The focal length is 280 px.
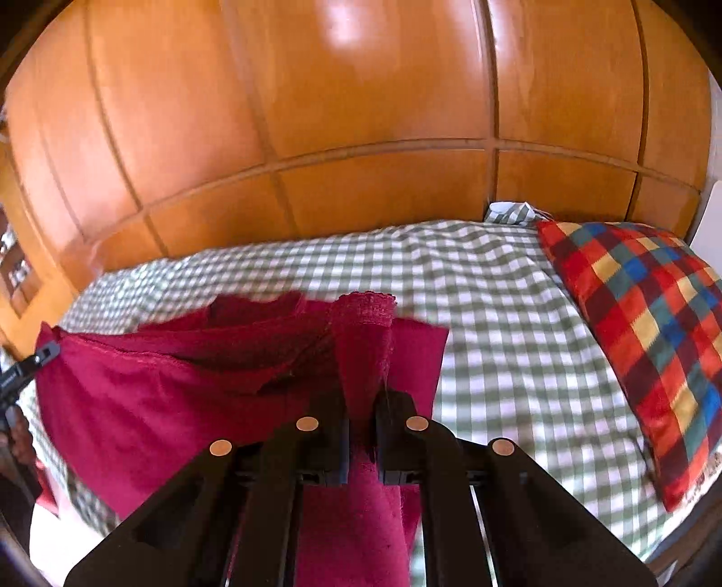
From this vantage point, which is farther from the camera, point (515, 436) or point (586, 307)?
point (586, 307)

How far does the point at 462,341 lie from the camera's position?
0.949 feet

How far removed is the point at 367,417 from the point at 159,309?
0.525 m

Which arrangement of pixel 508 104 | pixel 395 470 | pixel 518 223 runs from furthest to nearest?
pixel 518 223 > pixel 508 104 > pixel 395 470

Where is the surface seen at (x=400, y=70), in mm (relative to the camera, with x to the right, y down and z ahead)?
(61, -354, 315)

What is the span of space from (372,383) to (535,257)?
0.365m

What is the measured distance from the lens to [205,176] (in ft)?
1.536

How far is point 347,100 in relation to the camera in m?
0.360

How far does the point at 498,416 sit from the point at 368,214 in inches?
16.32

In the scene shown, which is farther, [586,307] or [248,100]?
[248,100]

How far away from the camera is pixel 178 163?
0.443 metres

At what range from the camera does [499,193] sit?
1.462 ft

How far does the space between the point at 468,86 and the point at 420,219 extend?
0.270 metres

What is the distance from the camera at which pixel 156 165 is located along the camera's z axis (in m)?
0.440

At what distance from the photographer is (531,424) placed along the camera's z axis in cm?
20.2

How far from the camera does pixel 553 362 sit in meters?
0.246

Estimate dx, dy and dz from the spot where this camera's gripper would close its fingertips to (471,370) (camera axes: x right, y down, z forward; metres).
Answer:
(0.112, 0.034, 0.133)

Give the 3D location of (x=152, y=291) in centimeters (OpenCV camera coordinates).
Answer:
(-44.0, -2.0, 46.9)

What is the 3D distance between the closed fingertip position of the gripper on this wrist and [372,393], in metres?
0.037

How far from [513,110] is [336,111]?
296 mm

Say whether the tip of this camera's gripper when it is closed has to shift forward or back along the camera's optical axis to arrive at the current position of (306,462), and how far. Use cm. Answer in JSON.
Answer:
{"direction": "back", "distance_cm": 6.3}

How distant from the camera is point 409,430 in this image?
0.243ft

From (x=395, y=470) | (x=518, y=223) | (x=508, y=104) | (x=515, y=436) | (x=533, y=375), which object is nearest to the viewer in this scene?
(x=395, y=470)

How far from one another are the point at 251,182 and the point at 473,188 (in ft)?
1.382

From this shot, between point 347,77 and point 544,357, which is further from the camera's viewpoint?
point 347,77

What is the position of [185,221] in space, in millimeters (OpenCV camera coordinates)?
(-419, -190, 549)

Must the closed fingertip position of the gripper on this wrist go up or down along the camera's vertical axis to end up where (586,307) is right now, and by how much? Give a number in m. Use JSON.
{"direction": "up", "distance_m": 0.029}
